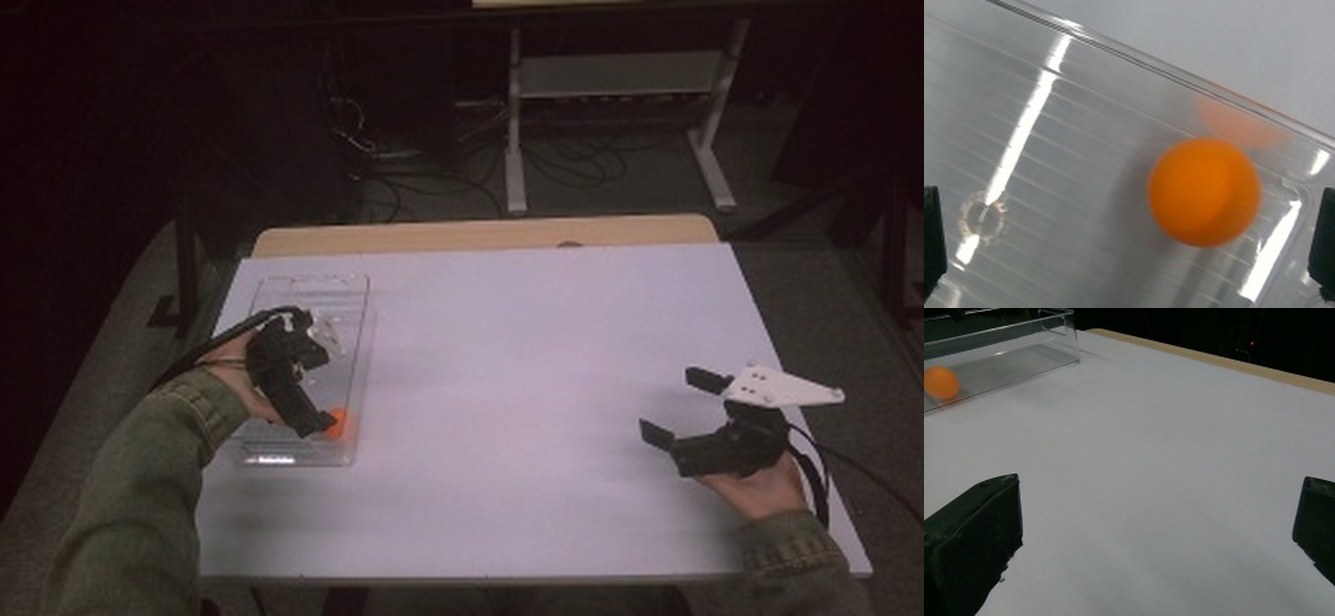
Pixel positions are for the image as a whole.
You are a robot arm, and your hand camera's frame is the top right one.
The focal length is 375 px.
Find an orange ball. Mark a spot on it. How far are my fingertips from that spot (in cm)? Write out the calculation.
Where the fingertips would meet: at (1126, 200), depth ≈ 11.4 cm
Orange ball: at (1203, 191), depth ≈ 12.4 cm
Ahead = object depth - fingertip depth = 12.4 - 11.4 = 1.0 cm
Right of the fingertips ≈ 2.7 cm
Down from the fingertips ≈ -0.2 cm
Distance = √(ahead² + right² + down²) = √(1.0² + 2.7² + (-0.2)²) = 2.9 cm
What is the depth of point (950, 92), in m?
0.184
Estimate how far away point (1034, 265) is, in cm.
18.0
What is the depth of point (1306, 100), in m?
0.158
